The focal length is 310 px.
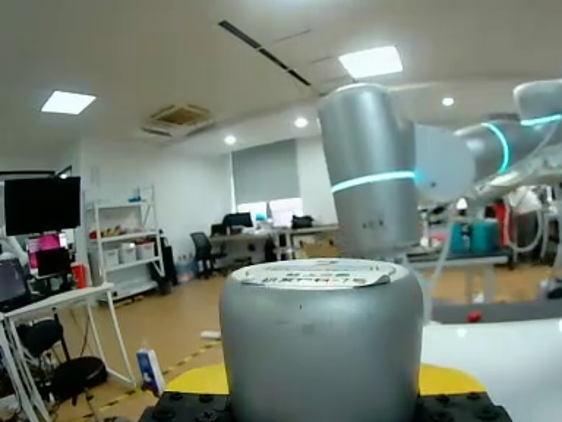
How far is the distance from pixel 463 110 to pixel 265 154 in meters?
3.592

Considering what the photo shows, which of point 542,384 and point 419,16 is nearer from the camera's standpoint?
point 542,384

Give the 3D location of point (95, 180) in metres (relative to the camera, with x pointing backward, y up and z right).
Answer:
(-4.213, 0.505, -2.911)

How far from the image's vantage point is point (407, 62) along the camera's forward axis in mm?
3006

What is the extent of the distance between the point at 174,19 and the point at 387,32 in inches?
73.75

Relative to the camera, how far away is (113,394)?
1.613 metres

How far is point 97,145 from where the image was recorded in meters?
4.245

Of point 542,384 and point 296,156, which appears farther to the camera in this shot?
point 296,156

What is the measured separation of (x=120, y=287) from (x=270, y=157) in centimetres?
346.5

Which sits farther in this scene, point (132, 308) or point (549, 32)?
point (132, 308)

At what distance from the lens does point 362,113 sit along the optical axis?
0.316 metres

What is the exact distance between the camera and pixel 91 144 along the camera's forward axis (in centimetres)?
416.4

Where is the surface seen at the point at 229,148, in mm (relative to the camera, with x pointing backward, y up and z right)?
(-5937, 1211, -1032)

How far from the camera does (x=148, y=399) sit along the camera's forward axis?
1.602 m

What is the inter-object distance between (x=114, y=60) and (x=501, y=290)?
4.482 m

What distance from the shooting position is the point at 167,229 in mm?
5162

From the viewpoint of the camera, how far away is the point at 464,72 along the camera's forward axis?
306.9 cm
